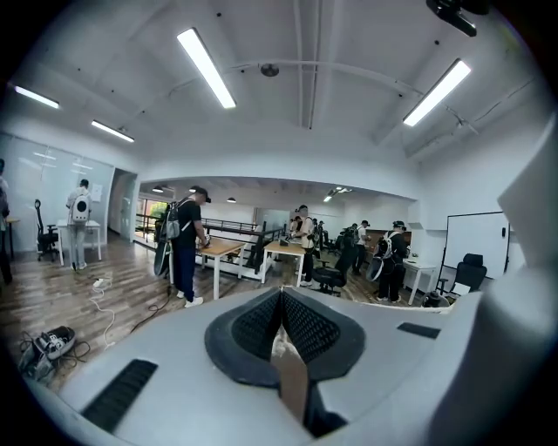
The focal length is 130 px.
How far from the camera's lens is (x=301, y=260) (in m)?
2.345

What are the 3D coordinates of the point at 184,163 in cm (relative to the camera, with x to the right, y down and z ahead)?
(-241.7, -148.4, 272.0)

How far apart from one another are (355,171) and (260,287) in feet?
9.543

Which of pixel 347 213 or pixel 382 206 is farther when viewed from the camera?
pixel 347 213

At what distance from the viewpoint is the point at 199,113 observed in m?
2.223

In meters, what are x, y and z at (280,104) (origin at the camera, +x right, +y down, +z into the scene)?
(0.004, -2.271, 2.018)

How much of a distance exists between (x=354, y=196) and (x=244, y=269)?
497.1cm

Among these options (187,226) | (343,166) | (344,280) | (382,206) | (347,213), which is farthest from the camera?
(347,213)

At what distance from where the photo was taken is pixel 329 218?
5.179 meters

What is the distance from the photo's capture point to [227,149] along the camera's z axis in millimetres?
2612

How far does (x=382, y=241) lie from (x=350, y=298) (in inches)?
46.10

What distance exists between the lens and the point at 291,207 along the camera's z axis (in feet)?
16.478

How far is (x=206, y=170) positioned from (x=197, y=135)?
109.2 cm

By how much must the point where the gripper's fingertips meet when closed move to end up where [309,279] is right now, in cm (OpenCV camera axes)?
(62.4, 116.6, 250.2)

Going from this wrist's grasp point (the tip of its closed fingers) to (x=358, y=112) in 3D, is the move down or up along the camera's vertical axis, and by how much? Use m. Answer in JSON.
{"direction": "up", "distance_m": 2.060}

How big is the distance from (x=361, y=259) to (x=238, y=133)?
4.935 meters

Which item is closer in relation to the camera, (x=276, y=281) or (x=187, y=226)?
(x=187, y=226)

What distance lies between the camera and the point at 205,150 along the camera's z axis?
8.716ft

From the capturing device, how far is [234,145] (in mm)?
2595

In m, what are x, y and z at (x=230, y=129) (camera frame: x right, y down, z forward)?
(-1.153, -2.164, 2.578)

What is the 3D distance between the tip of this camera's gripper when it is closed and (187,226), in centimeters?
169.6

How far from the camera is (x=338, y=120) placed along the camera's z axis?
2.115 meters

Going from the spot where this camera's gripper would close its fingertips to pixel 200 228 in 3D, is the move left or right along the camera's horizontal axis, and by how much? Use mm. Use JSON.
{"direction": "left", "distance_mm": 993}

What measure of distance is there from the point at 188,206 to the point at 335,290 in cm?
289.1

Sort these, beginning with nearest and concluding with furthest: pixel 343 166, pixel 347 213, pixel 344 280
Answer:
pixel 344 280 < pixel 343 166 < pixel 347 213

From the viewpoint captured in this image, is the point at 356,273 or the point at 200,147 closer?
the point at 200,147

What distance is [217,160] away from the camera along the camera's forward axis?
2635 millimetres
